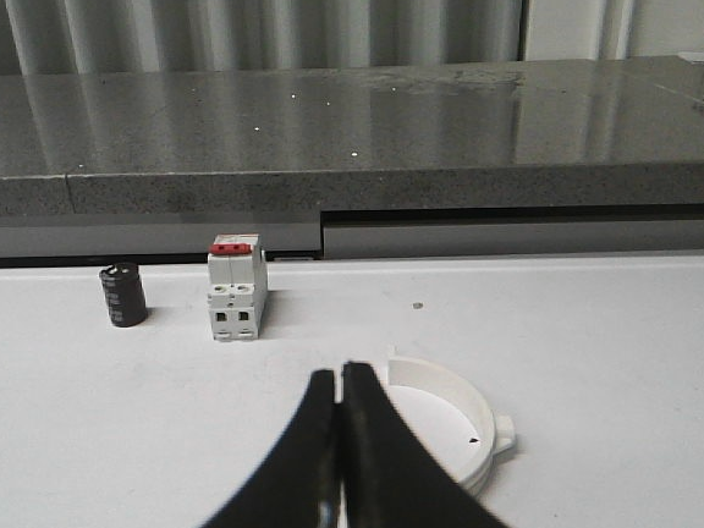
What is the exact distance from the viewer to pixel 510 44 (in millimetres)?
1045

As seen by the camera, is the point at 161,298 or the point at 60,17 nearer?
the point at 161,298

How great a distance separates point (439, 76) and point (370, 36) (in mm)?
166

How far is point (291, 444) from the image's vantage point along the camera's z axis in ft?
0.281

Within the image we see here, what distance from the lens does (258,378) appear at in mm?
434

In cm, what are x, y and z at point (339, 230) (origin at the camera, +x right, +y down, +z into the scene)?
(-1.3, -3.3, 58.5)

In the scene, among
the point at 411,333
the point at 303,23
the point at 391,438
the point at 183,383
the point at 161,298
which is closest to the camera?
the point at 391,438

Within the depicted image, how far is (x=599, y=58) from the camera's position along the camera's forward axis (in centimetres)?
106.7

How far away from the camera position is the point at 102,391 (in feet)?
1.391

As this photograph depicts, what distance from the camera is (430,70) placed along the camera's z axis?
1016 mm

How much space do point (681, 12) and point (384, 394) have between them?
120.7 centimetres

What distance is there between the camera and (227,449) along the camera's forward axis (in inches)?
14.62

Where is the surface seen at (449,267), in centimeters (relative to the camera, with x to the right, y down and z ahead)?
(9.3, 0.3, 58.0)

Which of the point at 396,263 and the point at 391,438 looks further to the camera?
the point at 396,263

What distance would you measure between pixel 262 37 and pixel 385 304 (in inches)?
29.11

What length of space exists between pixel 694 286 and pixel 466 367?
24.4cm

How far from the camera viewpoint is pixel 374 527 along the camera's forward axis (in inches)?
2.68

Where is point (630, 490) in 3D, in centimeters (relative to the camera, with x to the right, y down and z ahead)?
(15.2, 12.4, 33.9)

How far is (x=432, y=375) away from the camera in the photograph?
1.347ft

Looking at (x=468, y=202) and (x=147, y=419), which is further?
(x=468, y=202)

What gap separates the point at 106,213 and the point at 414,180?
0.288 m

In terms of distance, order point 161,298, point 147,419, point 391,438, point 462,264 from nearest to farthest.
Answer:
point 391,438 < point 147,419 < point 161,298 < point 462,264

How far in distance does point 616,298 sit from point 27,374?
0.473 meters
